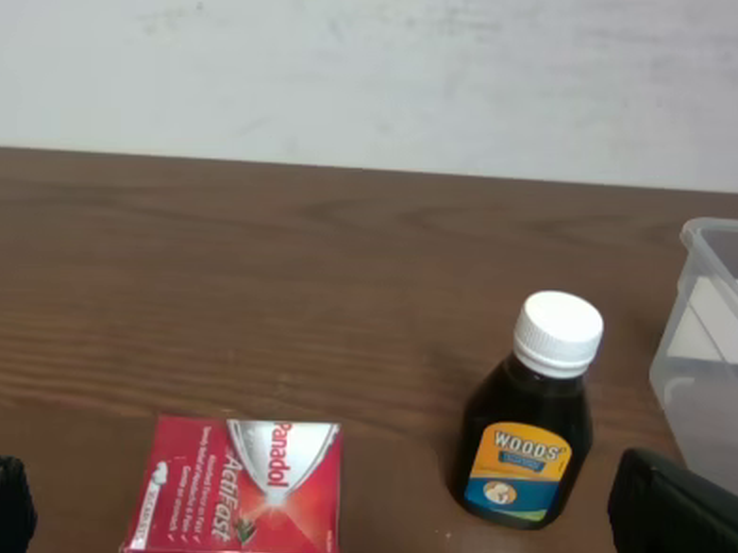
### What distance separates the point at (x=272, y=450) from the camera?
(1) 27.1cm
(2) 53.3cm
(1)

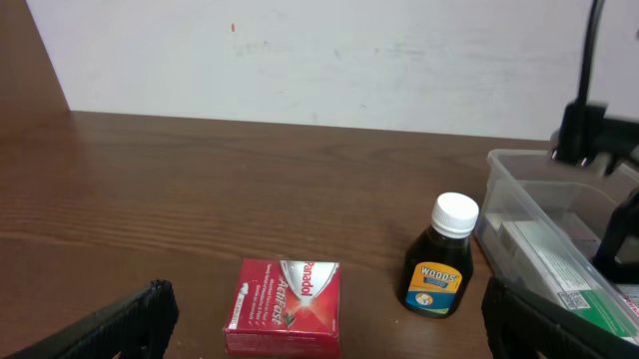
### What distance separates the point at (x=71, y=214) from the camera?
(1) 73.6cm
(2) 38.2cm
(2)

